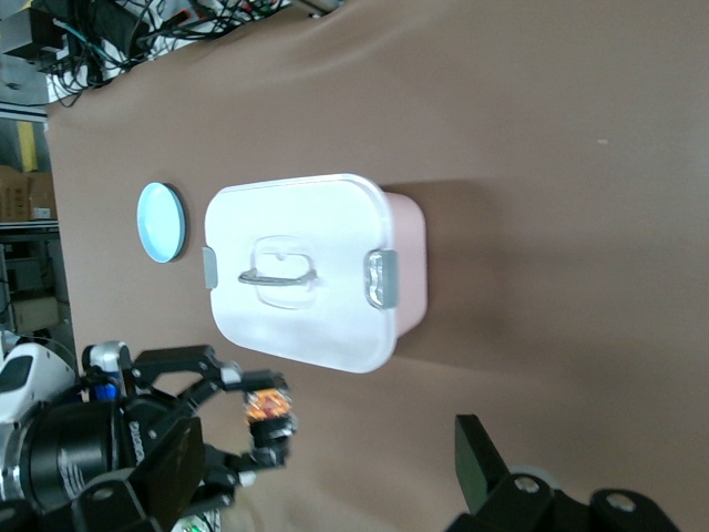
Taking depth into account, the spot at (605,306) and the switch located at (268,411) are thirty-nine centimetres apart.
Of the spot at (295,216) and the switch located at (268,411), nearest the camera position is the switch located at (268,411).
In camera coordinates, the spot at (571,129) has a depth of forty-eight centimetres.
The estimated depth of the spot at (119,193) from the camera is one hundred twelve centimetres.
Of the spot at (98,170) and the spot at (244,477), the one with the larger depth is the spot at (98,170).
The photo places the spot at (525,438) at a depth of fifty-six centimetres.
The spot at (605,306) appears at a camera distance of forty-eight centimetres.
